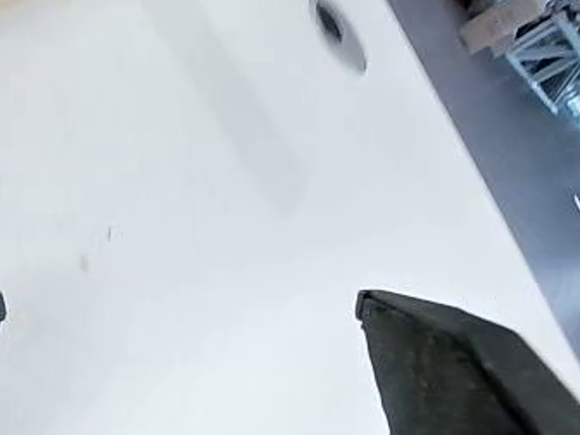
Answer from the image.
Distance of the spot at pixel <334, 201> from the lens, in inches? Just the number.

10.0

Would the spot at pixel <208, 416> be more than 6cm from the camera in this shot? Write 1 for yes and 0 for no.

1

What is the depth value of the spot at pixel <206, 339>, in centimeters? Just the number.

15.8

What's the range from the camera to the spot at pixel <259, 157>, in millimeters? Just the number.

223

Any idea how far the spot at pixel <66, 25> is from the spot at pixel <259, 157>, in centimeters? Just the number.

9.0

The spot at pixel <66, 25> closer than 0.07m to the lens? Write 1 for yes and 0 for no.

0

